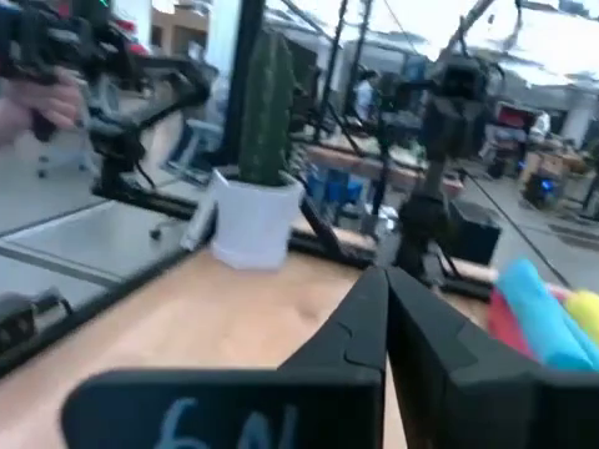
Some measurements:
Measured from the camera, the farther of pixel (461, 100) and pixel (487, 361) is pixel (461, 100).
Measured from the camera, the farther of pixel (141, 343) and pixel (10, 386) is pixel (141, 343).
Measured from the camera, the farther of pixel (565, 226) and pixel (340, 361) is pixel (565, 226).
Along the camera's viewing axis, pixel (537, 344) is 442 millimeters out.
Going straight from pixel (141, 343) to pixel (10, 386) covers 114 millimeters.
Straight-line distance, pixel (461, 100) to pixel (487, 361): 487 millimeters.
